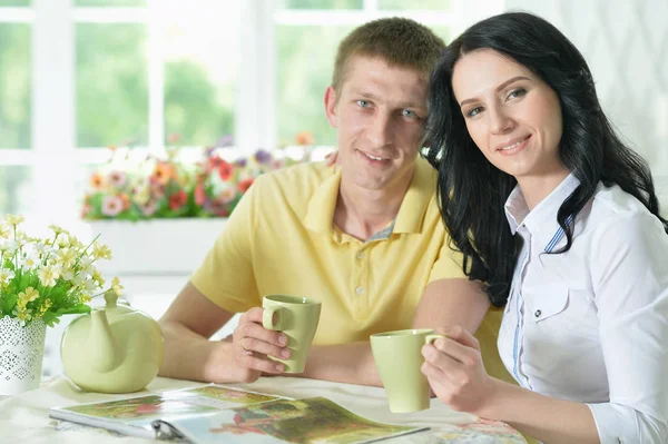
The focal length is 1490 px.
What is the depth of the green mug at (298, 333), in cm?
218.6
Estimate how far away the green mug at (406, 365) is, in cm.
199.9
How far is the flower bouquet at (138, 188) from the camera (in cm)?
446.4
